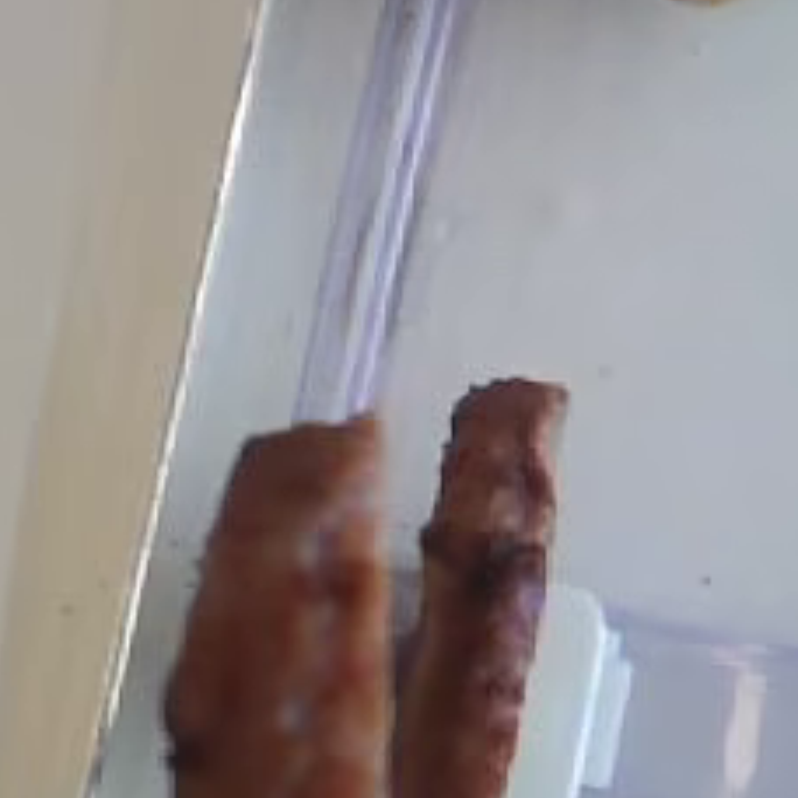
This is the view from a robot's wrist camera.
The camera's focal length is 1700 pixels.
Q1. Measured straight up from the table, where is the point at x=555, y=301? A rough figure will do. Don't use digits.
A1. zero millimetres

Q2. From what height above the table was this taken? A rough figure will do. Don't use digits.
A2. two hundred ninety-seven millimetres

